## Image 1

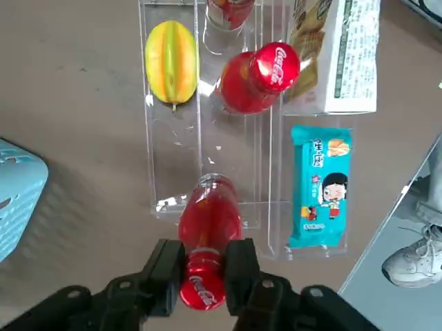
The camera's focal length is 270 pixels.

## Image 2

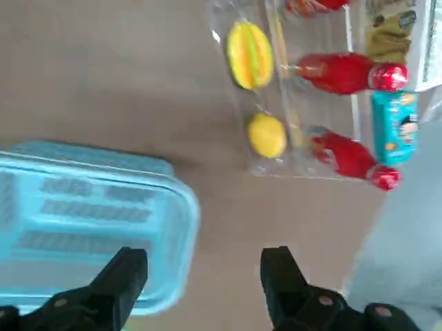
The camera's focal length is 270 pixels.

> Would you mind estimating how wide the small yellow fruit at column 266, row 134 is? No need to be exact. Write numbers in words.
Eight centimetres.
